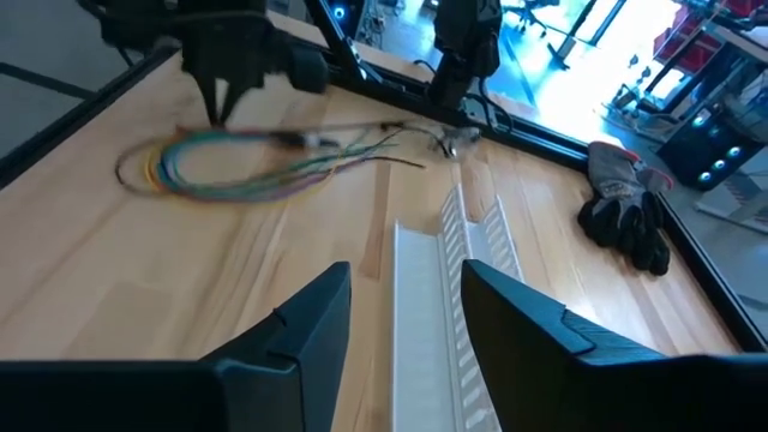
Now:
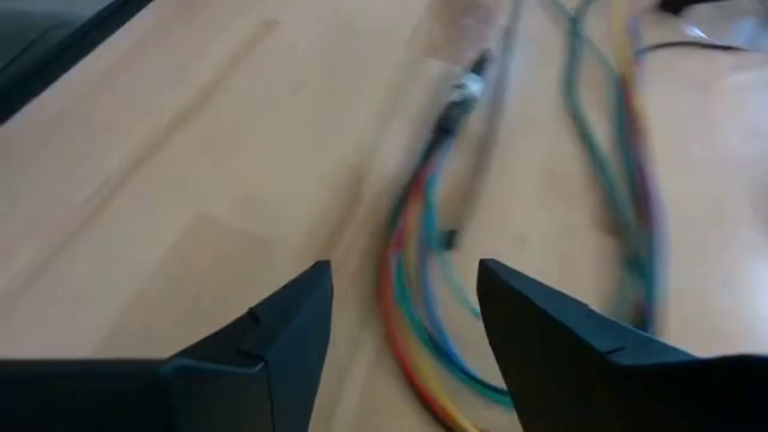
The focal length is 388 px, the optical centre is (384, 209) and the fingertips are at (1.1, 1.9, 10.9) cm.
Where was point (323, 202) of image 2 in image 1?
[200, 270]
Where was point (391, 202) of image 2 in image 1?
[241, 267]
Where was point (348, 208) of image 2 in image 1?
[217, 272]
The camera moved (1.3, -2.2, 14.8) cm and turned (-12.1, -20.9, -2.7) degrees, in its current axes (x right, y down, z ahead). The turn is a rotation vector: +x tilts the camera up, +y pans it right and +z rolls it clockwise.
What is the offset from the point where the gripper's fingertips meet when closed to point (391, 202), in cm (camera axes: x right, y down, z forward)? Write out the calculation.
Match in image 1: (241, 267)
Lens distortion: small
Corrected for the turn = (241, 267) rotated by (12.1, 20.9, 2.7) degrees = (389, 180)
Disparity in y = 180 - 202 = -22 px
Pixels from centre = 180 - 209 = -29 px
Depth = (focal length · move down - pixels from centre · move ahead) / disparity = (388 · (-2.2) - (-29) · 14.8) / (-22) = (-853.6 - (-429.2)) / (-22) = -424.4 / (-22) = 19.3 cm
Right of the camera = (x - centre x) · depth / focal length = (391 - 384) · 19.3 / 388 = 0.3 cm
Down from the camera = (y - centre y) · depth / focal length = (202 - 209) · 19.3 / 388 = -0.3 cm
From the fingertips = (right, down, depth) - fingertips = (0.3, -0.3, 19.3) - (1.1, 1.9, 10.9) = (-0.8, -2.2, 8.4) cm
Between the fingers? no
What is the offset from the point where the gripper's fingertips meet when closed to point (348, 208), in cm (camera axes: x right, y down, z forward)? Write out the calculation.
Match in image 1: (217, 272)
Lens distortion: small
Corrected for the turn = (217, 272) rotated by (12.1, 20.9, 2.7) degrees = (368, 183)
Disparity in y = 183 - 208 = -25 px
Pixels from centre = 183 - 209 = -26 px
Depth = (focal length · move down - pixels from centre · move ahead) / disparity = (388 · (-2.2) - (-26) · 14.8) / (-25) = (-853.6 - (-384.8)) / (-25) = -468.8 / (-25) = 18.8 cm
Right of the camera = (x - centre x) · depth / focal length = (348 - 384) · 18.8 / 388 = -1.7 cm
Down from the camera = (y - centre y) · depth / focal length = (208 - 209) · 18.8 / 388 = 0.0 cm
From the fingertips = (right, down, depth) - fingertips = (-1.7, 0.0, 18.8) - (1.1, 1.9, 10.9) = (-2.8, -1.9, 7.9) cm
Between the fingers? no
